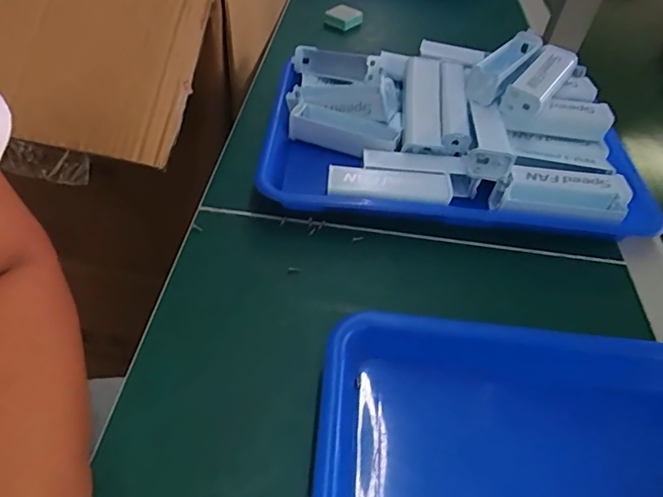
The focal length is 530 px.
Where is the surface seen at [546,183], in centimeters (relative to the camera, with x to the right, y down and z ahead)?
(18.0, -5.5, 44.0)

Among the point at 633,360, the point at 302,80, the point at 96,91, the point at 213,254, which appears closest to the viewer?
the point at 633,360

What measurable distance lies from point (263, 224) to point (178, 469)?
0.196 m

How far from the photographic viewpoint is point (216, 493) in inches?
11.02

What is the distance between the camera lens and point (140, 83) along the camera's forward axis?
1.473 feet

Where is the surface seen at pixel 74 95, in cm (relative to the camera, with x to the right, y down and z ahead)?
(-21.9, -13.0, 44.7)

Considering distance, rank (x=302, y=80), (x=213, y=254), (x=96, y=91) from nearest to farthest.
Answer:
(x=213, y=254) → (x=96, y=91) → (x=302, y=80)

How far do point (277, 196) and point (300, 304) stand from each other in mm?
93

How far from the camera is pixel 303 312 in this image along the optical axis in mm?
373

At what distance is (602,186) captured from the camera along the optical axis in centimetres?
44.9

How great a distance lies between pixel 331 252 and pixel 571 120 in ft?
0.850

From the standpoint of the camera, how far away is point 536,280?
1.365 ft

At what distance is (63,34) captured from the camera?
1.534ft

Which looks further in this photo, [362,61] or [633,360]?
[362,61]

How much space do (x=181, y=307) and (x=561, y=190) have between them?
0.318 meters

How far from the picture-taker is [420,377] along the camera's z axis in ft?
1.095

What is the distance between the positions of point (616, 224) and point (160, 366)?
0.355 m

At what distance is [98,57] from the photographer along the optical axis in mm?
460

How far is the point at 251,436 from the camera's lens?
30.6 centimetres

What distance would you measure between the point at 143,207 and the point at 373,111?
0.359 m

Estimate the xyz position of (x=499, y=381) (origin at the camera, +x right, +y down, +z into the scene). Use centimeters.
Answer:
(10.6, 8.4, 33.0)

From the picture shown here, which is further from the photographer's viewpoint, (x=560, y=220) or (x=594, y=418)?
(x=560, y=220)

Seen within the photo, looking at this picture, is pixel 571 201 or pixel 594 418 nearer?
pixel 594 418
